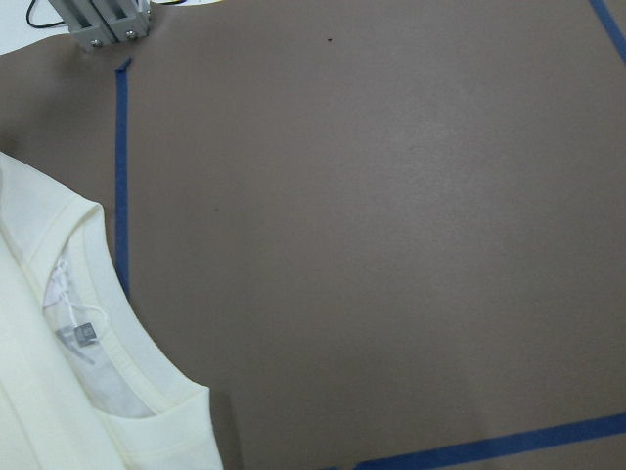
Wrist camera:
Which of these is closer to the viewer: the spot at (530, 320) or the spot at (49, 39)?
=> the spot at (530, 320)
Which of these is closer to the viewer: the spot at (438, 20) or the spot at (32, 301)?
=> the spot at (32, 301)
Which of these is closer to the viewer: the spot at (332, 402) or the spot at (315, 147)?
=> the spot at (332, 402)
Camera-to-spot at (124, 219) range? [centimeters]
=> about 34.5 cm
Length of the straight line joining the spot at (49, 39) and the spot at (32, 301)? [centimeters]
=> about 26.2 cm
